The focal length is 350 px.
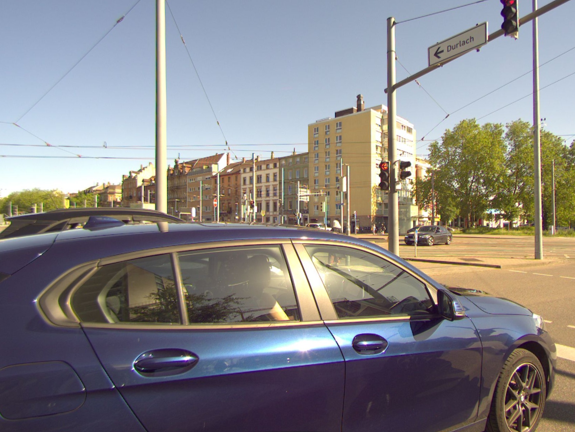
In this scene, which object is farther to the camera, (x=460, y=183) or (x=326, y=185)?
(x=326, y=185)

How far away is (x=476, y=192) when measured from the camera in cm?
6171

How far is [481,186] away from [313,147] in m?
36.3

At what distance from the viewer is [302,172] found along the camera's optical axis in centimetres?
7946

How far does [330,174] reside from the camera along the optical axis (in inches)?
2901

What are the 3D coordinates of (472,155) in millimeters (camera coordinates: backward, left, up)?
(-58442, -30829, 9593)

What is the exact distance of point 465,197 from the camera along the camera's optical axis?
203 ft

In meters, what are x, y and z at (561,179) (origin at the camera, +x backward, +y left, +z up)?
(-61.67, -48.57, 6.22)

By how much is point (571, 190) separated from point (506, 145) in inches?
535

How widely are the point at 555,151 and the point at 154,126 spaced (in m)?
81.0

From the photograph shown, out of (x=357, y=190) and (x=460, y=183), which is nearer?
(x=460, y=183)

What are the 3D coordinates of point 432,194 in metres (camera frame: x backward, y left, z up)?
(-60.64, -24.99, 3.55)

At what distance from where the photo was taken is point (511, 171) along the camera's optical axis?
68867mm

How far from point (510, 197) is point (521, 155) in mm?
7179

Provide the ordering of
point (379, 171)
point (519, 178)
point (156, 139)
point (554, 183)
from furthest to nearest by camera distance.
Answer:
1. point (519, 178)
2. point (554, 183)
3. point (379, 171)
4. point (156, 139)

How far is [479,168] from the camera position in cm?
6045

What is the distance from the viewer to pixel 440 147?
68891 mm

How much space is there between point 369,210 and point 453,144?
68.0 feet

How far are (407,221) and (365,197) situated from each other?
1752cm

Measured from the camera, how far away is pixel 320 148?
7564 centimetres

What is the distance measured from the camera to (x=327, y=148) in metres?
74.9

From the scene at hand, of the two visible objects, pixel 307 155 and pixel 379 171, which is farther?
pixel 307 155

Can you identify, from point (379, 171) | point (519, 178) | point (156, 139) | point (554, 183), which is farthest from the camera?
point (519, 178)
